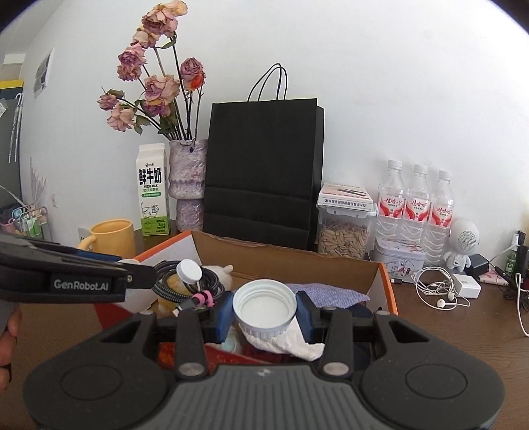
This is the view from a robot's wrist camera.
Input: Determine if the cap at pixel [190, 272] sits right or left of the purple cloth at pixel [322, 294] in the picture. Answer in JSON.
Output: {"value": "left"}
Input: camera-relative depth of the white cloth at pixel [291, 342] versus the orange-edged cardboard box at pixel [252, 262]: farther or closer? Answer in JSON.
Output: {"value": "closer"}
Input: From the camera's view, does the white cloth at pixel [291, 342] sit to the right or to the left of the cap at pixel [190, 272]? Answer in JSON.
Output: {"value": "right"}
